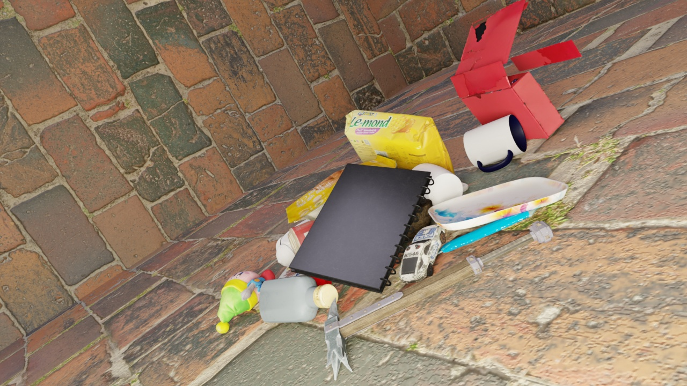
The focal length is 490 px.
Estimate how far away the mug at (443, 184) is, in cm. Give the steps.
Edges: (422, 163), (440, 202)
Physical size: about 8.2 cm
Size in the image = sqrt((440 - 422)^2 + (202 - 163)^2) = 43 px
Distance from the camera = focal length * physical size / size in the image = 490 * 8.2 / 43 = 93.4 cm
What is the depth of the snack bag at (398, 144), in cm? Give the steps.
Edges: (345, 136), (444, 144)
Physical size: about 20.9 cm
Size in the image = sqrt((444 - 345)^2 + (144 - 136)^2) = 99 px
Distance from the camera = focal length * physical size / size in the image = 490 * 20.9 / 99 = 103.4 cm
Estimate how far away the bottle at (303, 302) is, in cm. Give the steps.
Edges: (259, 301), (338, 297)
Physical size: about 12.6 cm
Size in the image = sqrt((338 - 259)^2 + (301 - 297)^2) = 79 px
Distance from the camera = focal length * physical size / size in the image = 490 * 12.6 / 79 = 78.2 cm
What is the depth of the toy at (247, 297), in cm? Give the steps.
Edges: (269, 269), (216, 331)
Physical size: about 15.6 cm
Size in the image = sqrt((269 - 216)^2 + (331 - 269)^2) = 82 px
Distance from the camera = focal length * physical size / size in the image = 490 * 15.6 / 82 = 93.2 cm
